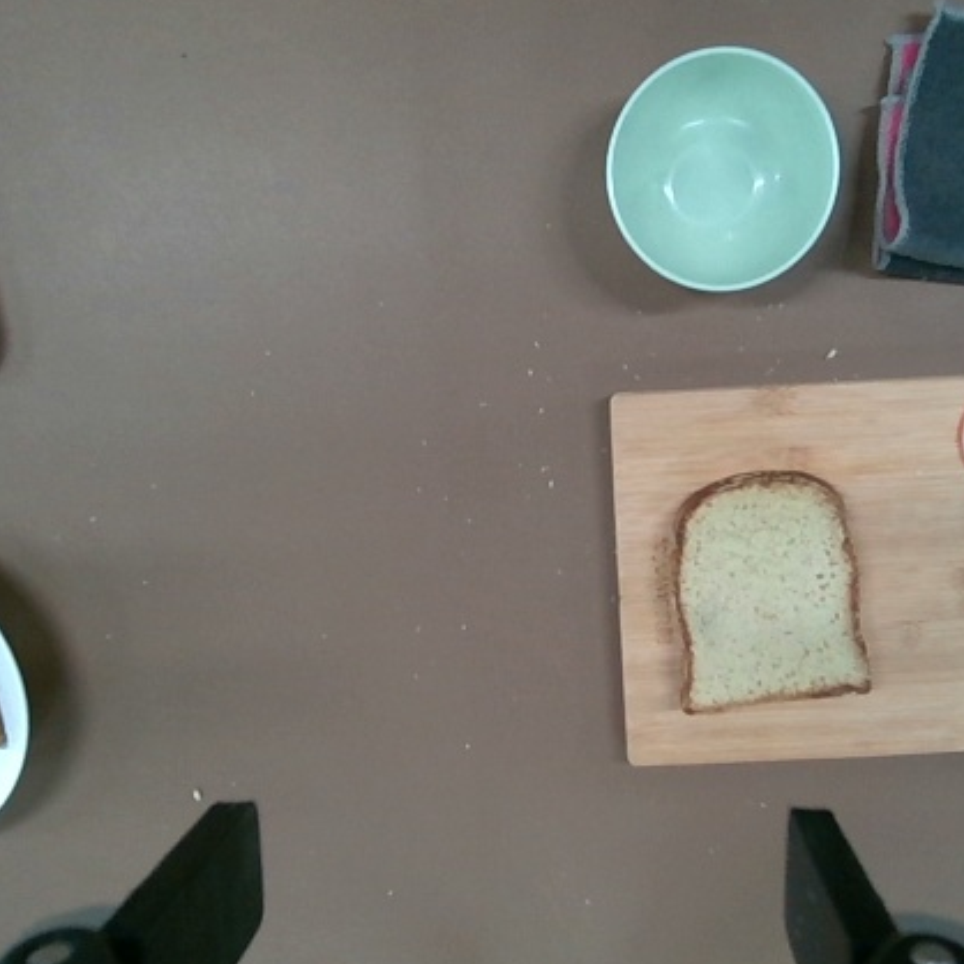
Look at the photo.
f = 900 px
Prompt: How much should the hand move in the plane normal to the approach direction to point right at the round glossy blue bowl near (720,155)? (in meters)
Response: Right: 0.086 m and up: 0.213 m

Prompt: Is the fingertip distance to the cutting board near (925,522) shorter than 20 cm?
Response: No

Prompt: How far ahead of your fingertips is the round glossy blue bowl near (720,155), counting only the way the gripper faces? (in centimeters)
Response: 35.6 cm

